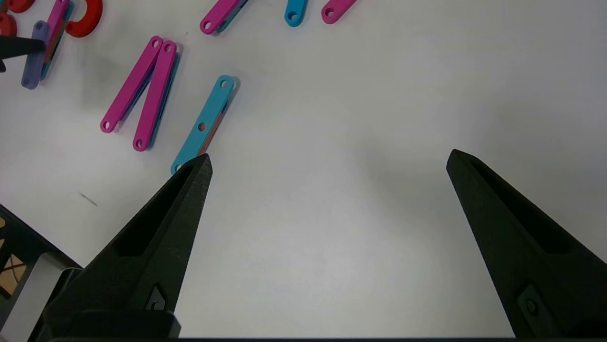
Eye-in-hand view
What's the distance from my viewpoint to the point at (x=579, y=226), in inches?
8.9 in
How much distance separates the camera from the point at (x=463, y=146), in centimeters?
25.5 cm
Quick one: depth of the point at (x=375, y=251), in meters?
0.265 m
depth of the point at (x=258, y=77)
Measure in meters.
0.320 m
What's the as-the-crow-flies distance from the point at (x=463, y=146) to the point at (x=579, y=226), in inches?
3.9 in
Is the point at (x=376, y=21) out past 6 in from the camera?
yes
